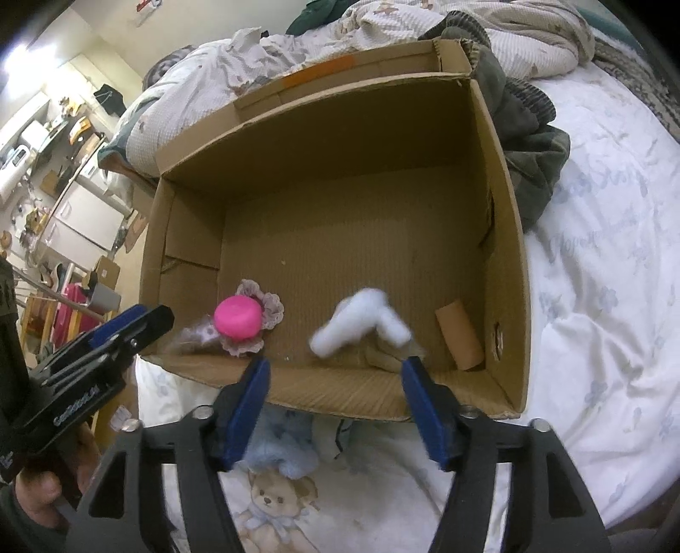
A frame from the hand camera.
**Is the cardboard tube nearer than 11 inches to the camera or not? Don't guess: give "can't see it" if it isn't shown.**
Yes

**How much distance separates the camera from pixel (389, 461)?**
6.7 inches

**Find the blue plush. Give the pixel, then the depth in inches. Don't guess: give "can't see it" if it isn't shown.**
(281, 451), 6.0 inches

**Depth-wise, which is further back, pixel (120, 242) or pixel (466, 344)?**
Pixel (120, 242)

